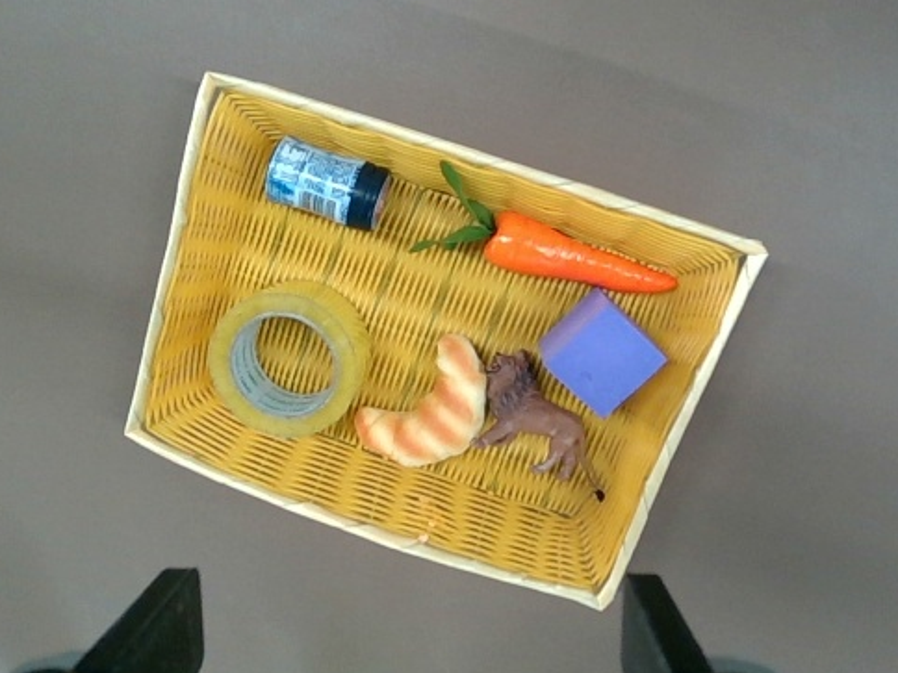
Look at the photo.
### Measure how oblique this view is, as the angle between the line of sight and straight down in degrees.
14°

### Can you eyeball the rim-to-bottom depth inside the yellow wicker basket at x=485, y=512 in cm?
6.5 centimetres

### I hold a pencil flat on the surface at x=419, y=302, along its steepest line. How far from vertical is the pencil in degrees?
89°

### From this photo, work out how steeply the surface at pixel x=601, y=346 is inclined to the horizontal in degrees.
2°

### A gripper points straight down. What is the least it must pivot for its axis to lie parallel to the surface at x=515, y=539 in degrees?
28°

